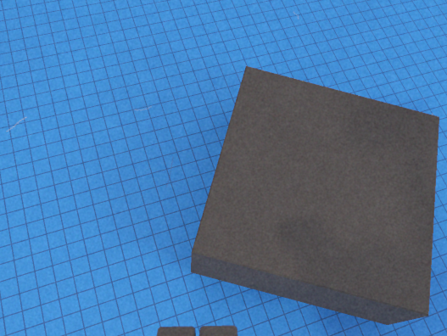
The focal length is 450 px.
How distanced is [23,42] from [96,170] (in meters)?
0.127

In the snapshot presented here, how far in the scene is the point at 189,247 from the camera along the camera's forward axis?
300mm

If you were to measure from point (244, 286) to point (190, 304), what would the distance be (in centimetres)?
3.6

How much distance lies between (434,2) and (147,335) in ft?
1.232

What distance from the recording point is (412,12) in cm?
40.1

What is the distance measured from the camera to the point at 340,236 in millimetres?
251

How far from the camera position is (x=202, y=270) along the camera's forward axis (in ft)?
0.910

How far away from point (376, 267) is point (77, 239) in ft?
0.614

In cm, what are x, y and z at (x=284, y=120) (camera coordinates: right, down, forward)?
(3.8, -3.0, 27.9)

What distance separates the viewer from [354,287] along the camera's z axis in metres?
0.240

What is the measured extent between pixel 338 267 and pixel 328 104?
0.342 feet

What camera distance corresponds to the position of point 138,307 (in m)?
0.283

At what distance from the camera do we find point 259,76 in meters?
0.292

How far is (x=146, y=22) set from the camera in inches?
14.73

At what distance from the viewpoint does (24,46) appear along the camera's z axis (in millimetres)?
356

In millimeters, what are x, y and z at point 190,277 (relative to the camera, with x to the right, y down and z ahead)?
(-21, 71, 292)

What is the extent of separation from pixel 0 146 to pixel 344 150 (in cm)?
23.5

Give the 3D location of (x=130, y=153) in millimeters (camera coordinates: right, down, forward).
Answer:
(-67, -11, 325)
